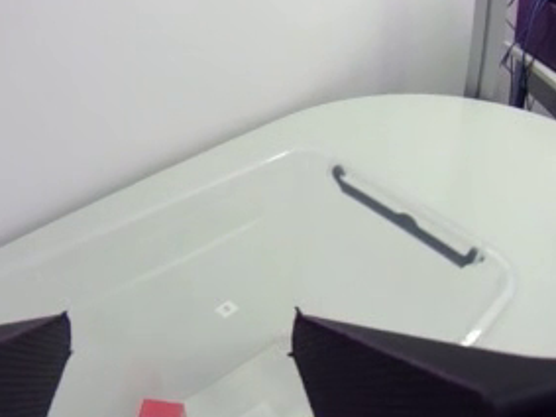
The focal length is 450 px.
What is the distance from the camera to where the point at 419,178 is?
62.5 cm

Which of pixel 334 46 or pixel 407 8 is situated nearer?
pixel 334 46

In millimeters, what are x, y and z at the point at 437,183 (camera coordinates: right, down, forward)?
(231, -34, 615)

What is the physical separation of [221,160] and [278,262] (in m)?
0.340

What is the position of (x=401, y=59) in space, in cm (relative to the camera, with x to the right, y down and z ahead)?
(32.2, -36.3, 104.8)

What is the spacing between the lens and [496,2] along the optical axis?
0.776 m

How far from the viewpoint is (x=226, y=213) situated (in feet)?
0.975

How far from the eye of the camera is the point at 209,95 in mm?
656

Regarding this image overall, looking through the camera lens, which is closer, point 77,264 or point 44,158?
point 77,264

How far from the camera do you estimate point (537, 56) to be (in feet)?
3.750

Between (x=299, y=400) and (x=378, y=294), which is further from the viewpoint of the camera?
(x=299, y=400)

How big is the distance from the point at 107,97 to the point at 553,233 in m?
0.625

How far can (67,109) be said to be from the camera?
49.5 cm

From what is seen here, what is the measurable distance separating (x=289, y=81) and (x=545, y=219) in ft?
1.597

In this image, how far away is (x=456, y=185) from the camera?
24.07 inches

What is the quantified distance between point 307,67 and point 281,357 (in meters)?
0.571

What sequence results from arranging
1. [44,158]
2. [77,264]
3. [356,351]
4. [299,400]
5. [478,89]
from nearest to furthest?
[356,351], [77,264], [299,400], [44,158], [478,89]

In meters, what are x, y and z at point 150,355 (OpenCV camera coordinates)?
(-0.089, 0.106, 0.298)

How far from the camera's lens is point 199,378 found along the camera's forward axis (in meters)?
0.344

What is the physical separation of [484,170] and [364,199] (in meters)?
0.442

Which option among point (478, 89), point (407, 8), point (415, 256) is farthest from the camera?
point (407, 8)

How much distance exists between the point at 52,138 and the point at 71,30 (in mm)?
139

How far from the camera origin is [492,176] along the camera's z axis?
63.6 centimetres
